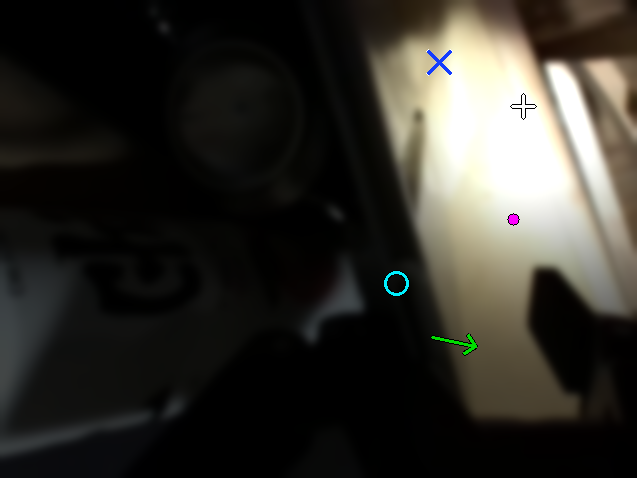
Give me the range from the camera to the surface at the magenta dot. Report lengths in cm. Its depth is about 46 cm.
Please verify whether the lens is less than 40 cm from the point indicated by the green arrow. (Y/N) N
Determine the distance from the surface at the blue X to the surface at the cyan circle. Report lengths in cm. I'd say 37 cm.
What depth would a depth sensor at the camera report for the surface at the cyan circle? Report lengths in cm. It's about 11 cm away.
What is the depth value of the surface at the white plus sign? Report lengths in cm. Depth: 43 cm.
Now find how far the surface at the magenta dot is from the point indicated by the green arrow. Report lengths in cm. Around 13 cm, point to point.
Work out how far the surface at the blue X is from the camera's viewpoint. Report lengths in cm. Depth: 43 cm.
